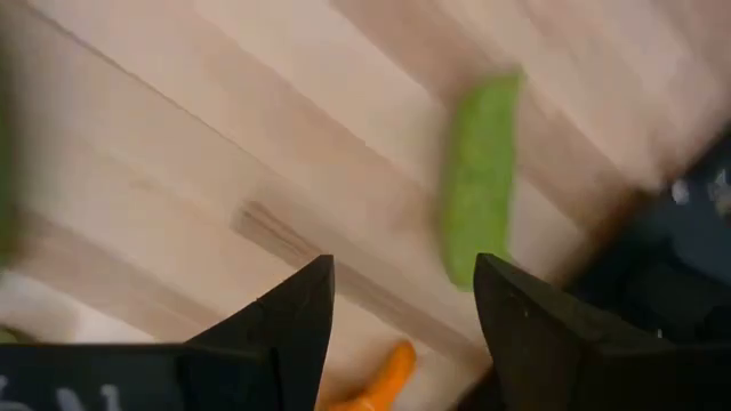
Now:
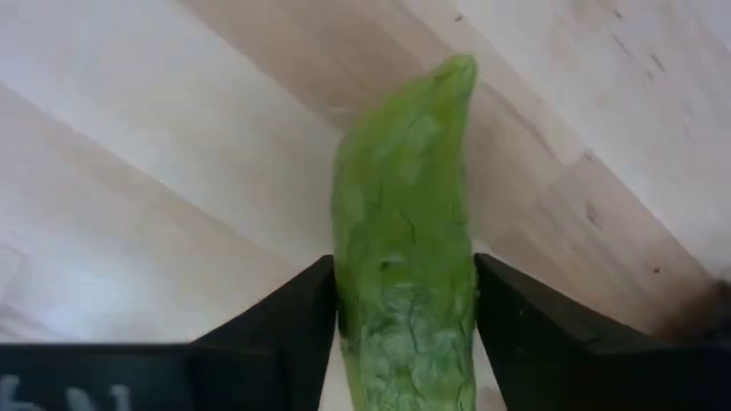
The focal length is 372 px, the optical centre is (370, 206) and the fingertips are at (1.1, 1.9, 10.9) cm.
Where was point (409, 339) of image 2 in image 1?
[481, 188]
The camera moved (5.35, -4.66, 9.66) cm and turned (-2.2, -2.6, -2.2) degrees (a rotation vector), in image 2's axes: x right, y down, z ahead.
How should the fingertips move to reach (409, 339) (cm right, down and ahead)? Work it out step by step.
In image 1: (481, 188)
Lens distortion: small
Corrected for the turn = (481, 188) rotated by (2.2, 2.6, 2.2) degrees = (501, 178)
Parallax in y = 178 - 339 = -161 px
Pixels from centre = 178 - 206 = -28 px
Depth = (focal length × move down - pixels from centre × move ahead) / parallax = (372 × (-4.66) - (-28) × 9.66) / (-161) = (-1733.52 - (-270.48)) / (-161) = -1463.04 / (-161) = 9.1 cm
Right of the camera = (x - centre x) × depth / focal length = (409 - 370) × 9.1 / 372 = 1.0 cm
Down from the camera = (y - centre y) × depth / focal length = (339 - 206) × 9.1 / 372 = 3.3 cm
Offset = (right, down, depth) - fingertips = (1.0, 3.3, 9.1) - (1.1, 1.9, 10.9) = (-0.1, 1.4, -1.8) cm
Between the fingers? yes
